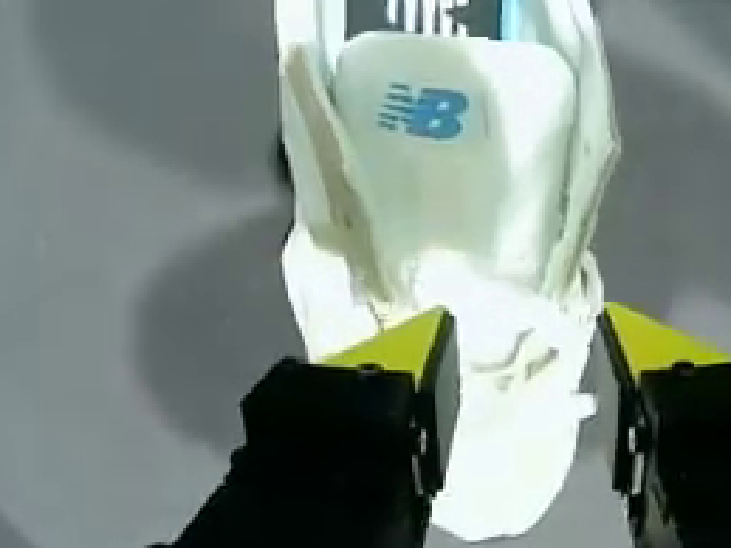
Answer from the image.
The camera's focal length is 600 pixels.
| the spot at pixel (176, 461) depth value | 28.5 cm |
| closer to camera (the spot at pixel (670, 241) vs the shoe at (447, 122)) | the shoe at (447, 122) |
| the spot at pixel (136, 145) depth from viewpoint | 24.1 cm |
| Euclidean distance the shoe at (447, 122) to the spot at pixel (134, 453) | 24.7 cm |
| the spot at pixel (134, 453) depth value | 28.5 cm |
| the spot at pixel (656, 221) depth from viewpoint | 24.8 cm |
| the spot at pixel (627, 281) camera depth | 25.6 cm |
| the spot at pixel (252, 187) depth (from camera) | 24.5 cm |
